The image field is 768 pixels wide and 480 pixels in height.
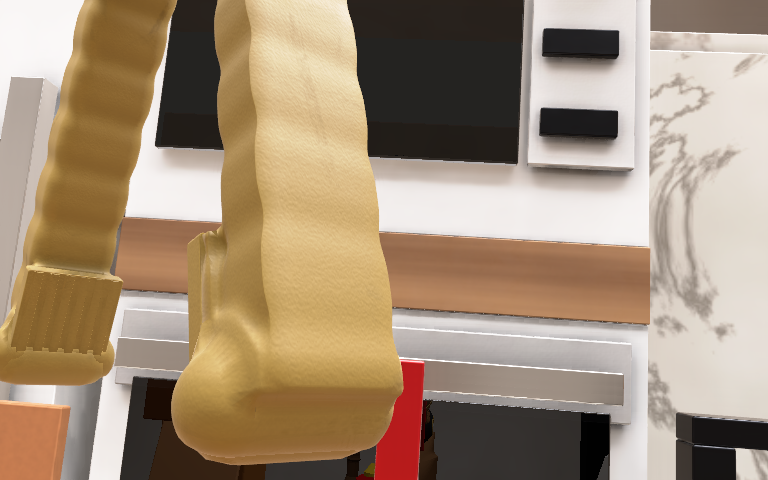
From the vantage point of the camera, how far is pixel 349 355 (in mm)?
116

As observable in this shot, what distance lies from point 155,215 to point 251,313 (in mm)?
669

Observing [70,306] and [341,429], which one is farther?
[70,306]

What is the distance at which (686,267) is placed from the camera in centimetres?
84.3

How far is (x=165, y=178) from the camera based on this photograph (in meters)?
0.745

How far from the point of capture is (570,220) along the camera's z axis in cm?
70.3

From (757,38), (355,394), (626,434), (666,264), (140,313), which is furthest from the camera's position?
(757,38)

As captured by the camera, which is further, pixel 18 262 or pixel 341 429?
pixel 18 262

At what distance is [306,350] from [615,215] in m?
0.646

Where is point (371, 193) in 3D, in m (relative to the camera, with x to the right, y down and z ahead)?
(-0.003, -0.010, 0.136)

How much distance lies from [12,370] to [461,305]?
0.508 m

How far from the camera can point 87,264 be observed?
0.244 meters

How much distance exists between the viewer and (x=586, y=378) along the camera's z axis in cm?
61.7

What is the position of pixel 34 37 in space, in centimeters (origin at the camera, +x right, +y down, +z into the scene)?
(-41.5, -24.0, 78.7)

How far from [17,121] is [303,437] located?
2.478 feet

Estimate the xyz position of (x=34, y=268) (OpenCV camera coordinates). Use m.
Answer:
(-0.121, 0.010, 0.229)

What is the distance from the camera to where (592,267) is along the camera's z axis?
68.8 centimetres

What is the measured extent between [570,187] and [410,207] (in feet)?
0.565

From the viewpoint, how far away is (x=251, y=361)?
0.107 meters

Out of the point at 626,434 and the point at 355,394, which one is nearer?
the point at 355,394

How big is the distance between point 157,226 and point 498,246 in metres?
0.372

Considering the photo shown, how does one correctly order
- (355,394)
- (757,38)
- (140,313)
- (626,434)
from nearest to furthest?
(355,394) < (626,434) < (140,313) < (757,38)

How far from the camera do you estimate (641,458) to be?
0.658 m
